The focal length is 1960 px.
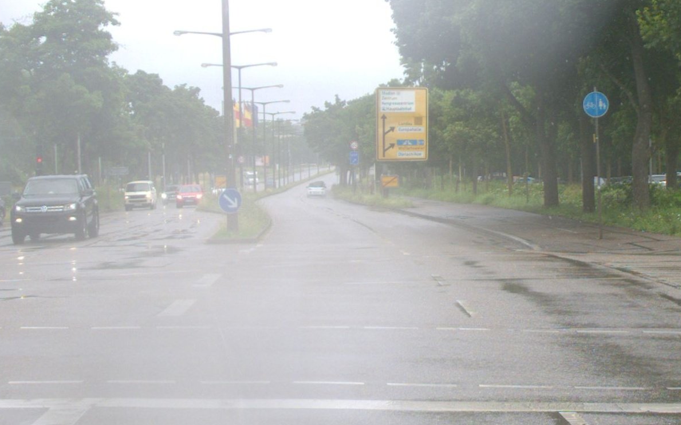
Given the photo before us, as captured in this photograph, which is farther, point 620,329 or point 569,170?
point 569,170

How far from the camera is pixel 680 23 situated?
46.0 meters

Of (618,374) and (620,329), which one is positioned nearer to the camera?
(618,374)

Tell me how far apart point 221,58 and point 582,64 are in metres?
20.1

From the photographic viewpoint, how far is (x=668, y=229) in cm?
4909

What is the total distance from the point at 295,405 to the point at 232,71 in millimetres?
34269

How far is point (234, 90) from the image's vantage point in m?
47.6

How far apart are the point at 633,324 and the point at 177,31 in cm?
2810

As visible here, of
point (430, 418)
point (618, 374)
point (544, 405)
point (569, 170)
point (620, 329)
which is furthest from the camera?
point (569, 170)

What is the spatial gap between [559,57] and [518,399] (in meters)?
41.7

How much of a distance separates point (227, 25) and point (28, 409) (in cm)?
3486

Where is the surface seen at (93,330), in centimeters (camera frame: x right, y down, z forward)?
(-243, 116, 1931)

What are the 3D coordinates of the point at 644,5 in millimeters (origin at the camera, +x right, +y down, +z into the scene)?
(8065, -5453, 51877)

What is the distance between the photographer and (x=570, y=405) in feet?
45.3

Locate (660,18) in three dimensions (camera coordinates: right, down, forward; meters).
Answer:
(8.82, -5.34, 54.04)

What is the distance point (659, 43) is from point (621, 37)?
2.59 meters

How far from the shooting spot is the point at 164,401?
13.8 m

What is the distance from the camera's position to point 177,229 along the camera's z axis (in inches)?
1853

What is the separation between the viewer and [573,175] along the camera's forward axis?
7480 cm

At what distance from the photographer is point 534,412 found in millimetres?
13240

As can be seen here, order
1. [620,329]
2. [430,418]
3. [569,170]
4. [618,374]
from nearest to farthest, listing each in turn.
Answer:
1. [430,418]
2. [618,374]
3. [620,329]
4. [569,170]

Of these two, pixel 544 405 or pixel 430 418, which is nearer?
pixel 430 418

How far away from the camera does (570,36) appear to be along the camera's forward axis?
5340 centimetres
